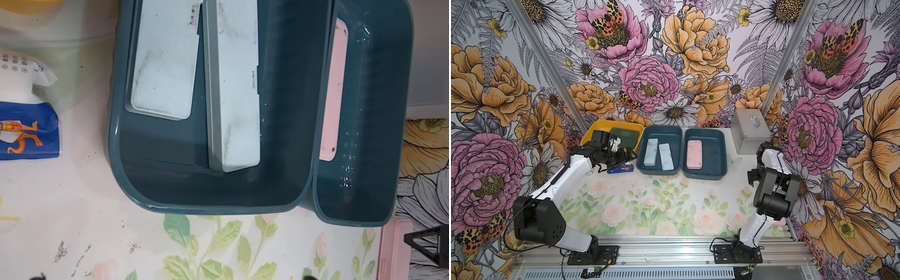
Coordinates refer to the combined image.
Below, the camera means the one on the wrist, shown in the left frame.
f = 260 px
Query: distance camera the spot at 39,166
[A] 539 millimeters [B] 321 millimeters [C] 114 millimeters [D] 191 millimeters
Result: [D]
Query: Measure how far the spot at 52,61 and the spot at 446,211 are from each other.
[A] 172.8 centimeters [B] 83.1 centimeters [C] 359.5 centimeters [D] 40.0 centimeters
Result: [B]
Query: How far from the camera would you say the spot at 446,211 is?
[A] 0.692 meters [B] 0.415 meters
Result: [A]
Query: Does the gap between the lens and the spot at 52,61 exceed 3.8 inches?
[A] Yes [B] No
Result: [A]
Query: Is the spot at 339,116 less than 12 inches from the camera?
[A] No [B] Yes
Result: [A]
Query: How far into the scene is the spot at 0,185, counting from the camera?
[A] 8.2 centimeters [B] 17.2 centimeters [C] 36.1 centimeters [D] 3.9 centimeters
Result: [B]
